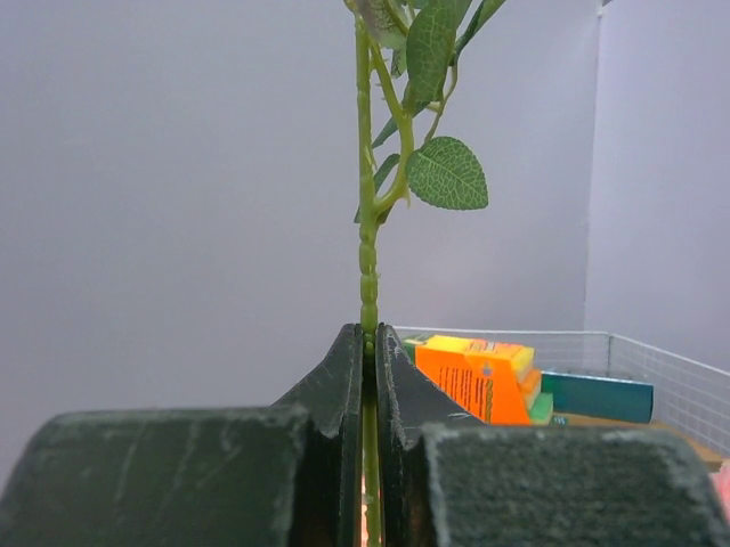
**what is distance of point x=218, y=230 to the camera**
~0.529 m

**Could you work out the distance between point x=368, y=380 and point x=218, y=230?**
~0.463 m

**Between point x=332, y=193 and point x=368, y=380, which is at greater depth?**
point x=332, y=193

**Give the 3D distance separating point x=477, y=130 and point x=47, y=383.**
~0.604 m

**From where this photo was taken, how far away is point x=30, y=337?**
~0.497 m

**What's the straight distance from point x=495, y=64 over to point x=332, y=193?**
~0.281 m

